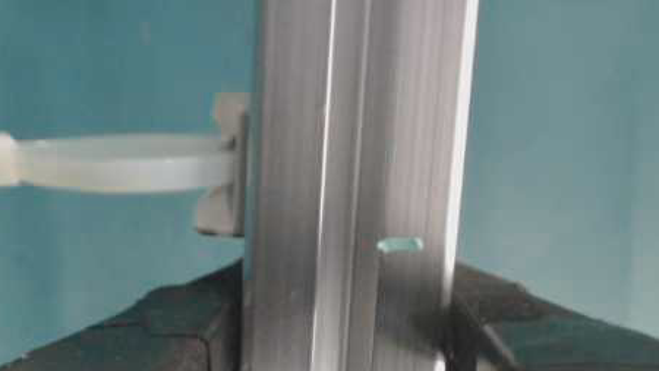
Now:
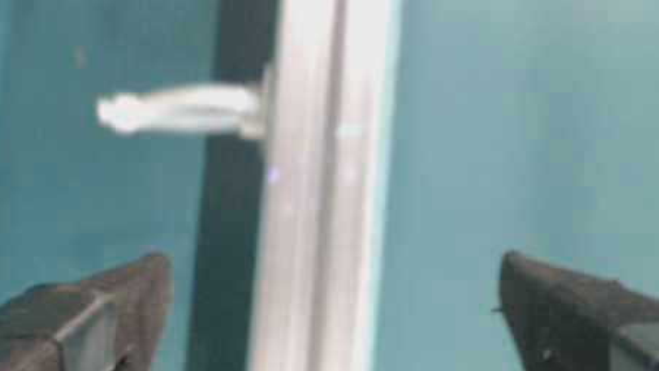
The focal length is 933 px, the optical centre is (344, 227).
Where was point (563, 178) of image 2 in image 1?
[495, 120]
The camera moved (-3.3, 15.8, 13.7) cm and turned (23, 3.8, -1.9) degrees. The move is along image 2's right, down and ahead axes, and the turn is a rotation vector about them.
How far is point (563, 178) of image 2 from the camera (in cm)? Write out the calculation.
Match in image 1: (495, 120)
Lens distortion: small
With the camera's turn undone = (495, 120) rotated by (-23, -3.8, 1.9) degrees = (433, 506)
Parallax in y = 506 - 178 = 328 px
Pixels from centre = 506 - 227 = 279 px
Depth = (focal length * move down - pixels from centre * move ahead) / parallax = (933 * 15.8 - 279 * 13.7) / 328 = (14741.4 - 3822.3) / 328 = 10919.1 / 328 = 33.3 cm
